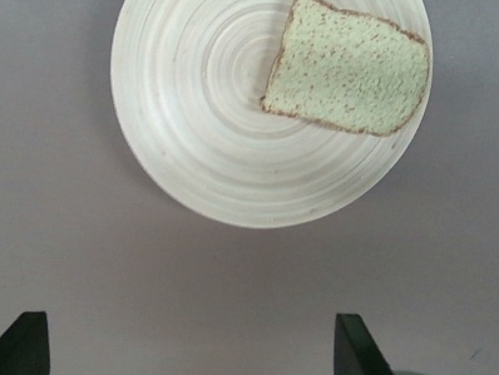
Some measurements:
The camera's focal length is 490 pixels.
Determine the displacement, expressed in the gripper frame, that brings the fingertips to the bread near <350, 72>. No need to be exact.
It's 13 cm to the right, 12 cm up and 30 cm forward in the gripper's frame.
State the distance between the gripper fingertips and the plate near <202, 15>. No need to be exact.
The plate near <202, 15> is 35 cm away.
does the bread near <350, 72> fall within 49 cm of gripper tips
yes
